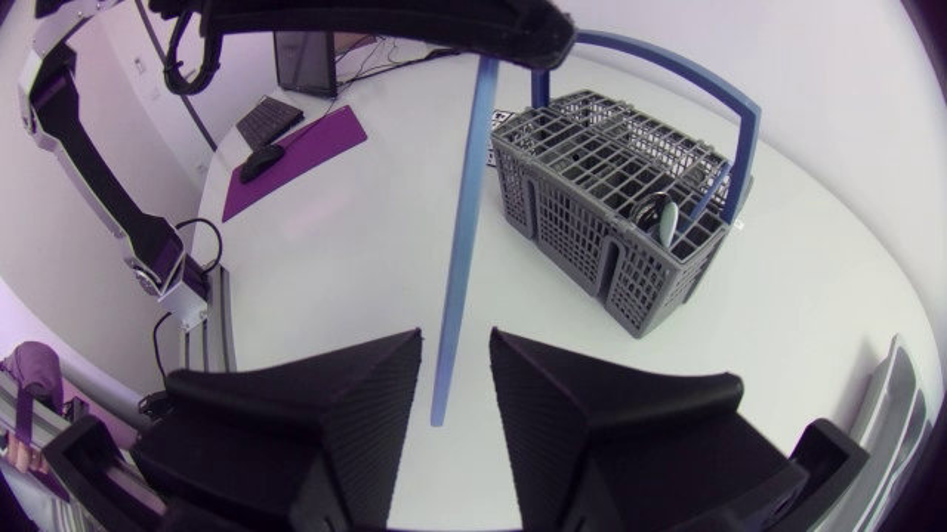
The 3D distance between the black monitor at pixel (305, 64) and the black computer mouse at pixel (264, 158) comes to 17.9 inches.
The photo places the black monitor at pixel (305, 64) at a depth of 34.1 inches.
